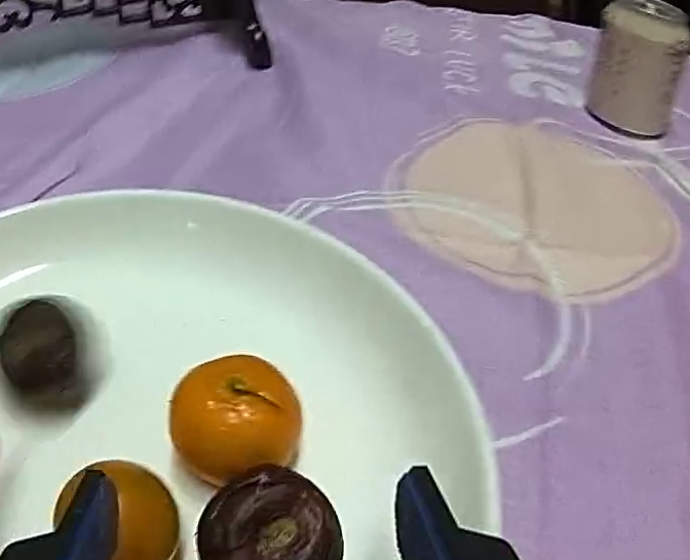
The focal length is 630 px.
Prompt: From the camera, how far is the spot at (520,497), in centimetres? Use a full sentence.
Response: The camera is separated from the spot at (520,497) by 20 centimetres.

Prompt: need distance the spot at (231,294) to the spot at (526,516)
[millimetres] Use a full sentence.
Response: The direct distance between the spot at (231,294) and the spot at (526,516) works out to 138 millimetres.

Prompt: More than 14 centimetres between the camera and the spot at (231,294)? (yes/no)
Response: yes

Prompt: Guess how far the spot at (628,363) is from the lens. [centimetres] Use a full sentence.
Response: From the lens, the spot at (628,363) is about 24 centimetres away.

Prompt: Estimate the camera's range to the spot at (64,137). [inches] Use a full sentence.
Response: The spot at (64,137) is at a depth of 14 inches.

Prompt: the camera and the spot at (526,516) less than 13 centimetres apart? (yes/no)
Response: no

